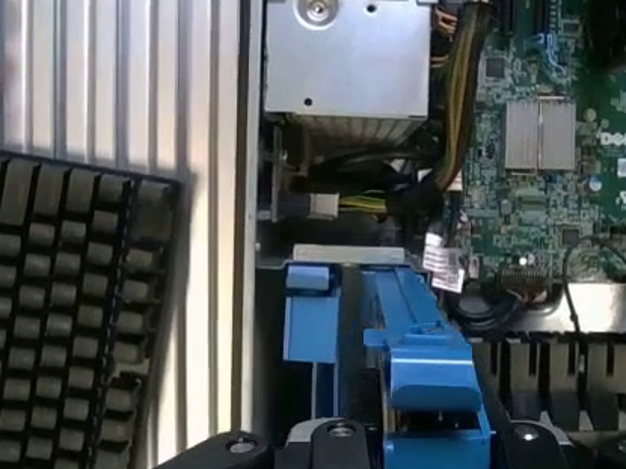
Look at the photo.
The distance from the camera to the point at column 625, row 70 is 316 millimeters.
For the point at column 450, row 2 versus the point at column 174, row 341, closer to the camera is the point at column 450, row 2.
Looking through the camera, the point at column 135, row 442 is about 395 millimeters away.
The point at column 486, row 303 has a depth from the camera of 378 millimeters.
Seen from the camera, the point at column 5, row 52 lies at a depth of 407 millimeters.
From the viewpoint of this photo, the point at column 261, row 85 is 229 millimeters away.
